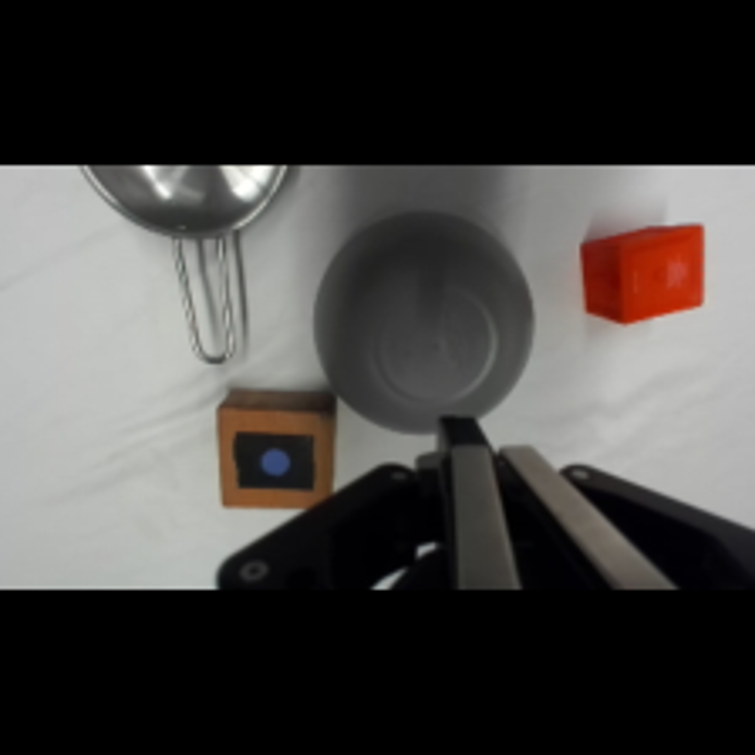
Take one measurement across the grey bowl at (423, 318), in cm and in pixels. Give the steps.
True size: about 15.7 cm
Opposite edges: (320, 354), (526, 290)
Size in the image = sqrt((526 - 320)^2 + (354 - 290)^2) = 216 px
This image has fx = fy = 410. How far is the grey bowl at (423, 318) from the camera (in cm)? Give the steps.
Depth = focal length * true size / size in the image = 410 * 15.7 / 216 = 29.8 cm
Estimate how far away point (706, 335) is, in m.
0.357
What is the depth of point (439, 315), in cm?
27.6
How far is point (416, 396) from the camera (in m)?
0.289
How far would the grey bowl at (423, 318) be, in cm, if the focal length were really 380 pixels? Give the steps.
Depth = focal length * true size / size in the image = 380 * 15.7 / 216 = 27.6 cm
